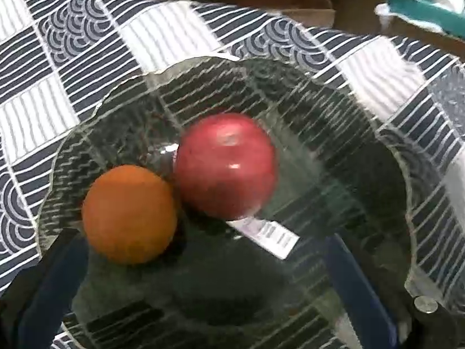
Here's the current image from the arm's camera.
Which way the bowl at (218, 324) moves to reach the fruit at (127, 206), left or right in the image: left.
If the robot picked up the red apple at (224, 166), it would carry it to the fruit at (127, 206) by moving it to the left in the frame.
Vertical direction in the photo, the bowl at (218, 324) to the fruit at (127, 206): up.
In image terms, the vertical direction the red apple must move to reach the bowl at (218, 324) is down.
